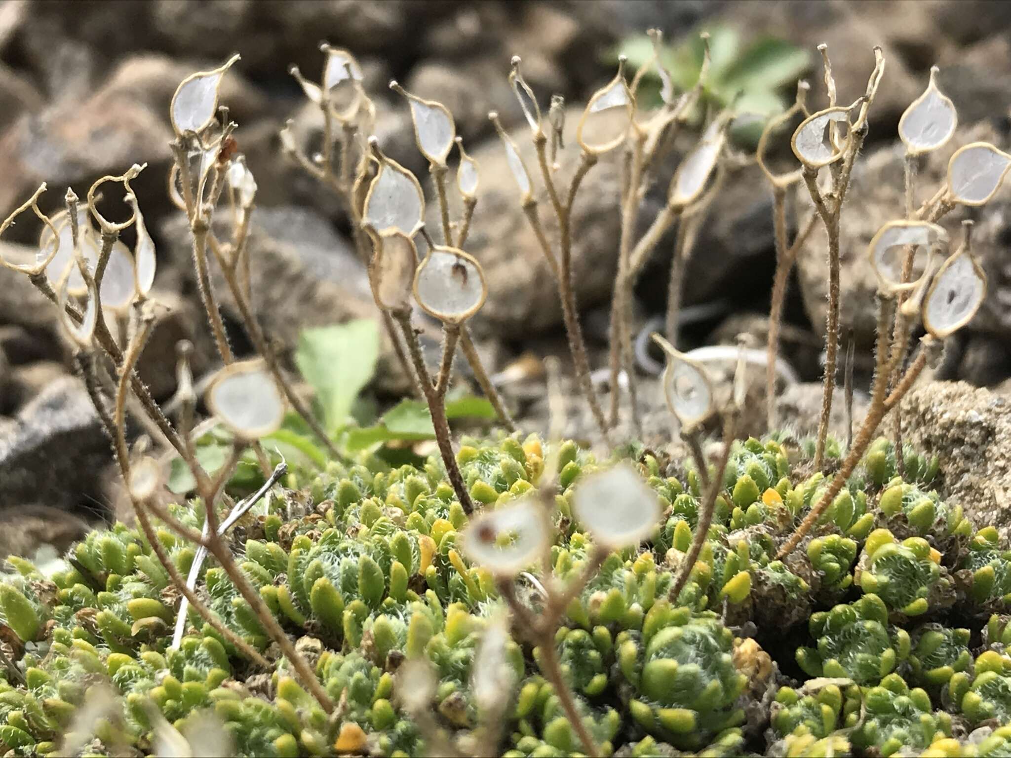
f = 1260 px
Based on this photo, what's the distance between the translucent seed pod located at <954, 291> and the thin brown stem located at <436, 412> (millimetres)?
=> 34 millimeters
What's the distance from my viewpoint to the flattened oval seed pod located at <685, 386> (millimetres)?
=> 77 millimeters
